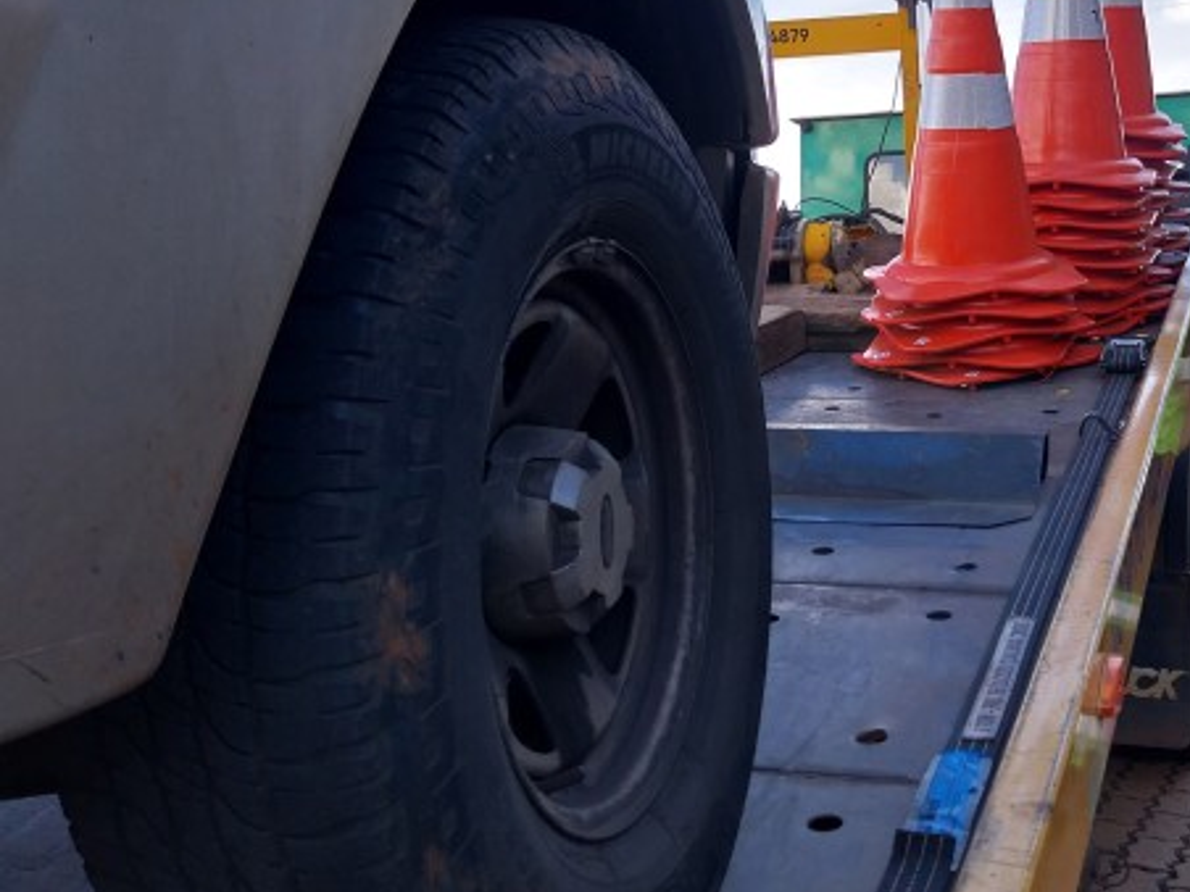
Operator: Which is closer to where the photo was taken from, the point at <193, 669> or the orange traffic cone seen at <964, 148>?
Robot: It's the point at <193, 669>.
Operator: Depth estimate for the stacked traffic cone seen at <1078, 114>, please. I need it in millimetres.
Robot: Its depth is about 4573 mm.
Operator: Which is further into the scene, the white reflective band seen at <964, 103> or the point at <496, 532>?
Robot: Farther: the white reflective band seen at <964, 103>
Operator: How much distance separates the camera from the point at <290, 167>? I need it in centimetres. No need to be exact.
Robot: Approximately 214 cm.
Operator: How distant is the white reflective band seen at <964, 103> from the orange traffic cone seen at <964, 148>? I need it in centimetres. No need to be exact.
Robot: Straight line: 8 cm.
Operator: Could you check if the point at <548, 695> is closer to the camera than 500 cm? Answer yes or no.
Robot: yes
